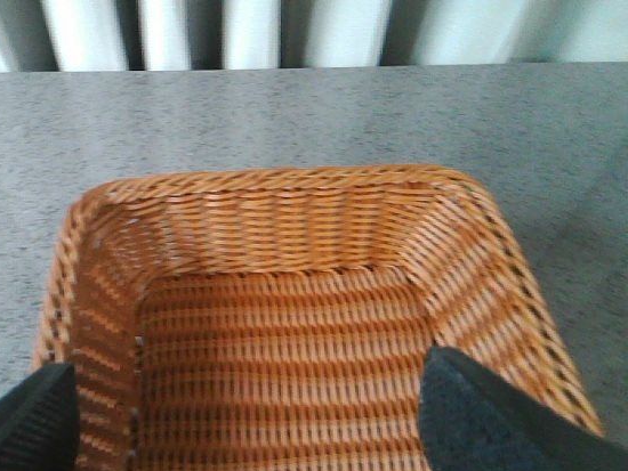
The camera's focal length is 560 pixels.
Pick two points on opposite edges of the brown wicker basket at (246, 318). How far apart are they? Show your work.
Physical size: about 24.3 cm
Edge pixels: (34, 357), (566, 355)
Apparent size = sqrt((566 - 34)^2 + (357 - 355)^2) = 532 px
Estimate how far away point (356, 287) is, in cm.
34.4
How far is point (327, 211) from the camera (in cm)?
33.6
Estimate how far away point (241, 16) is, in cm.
47.1
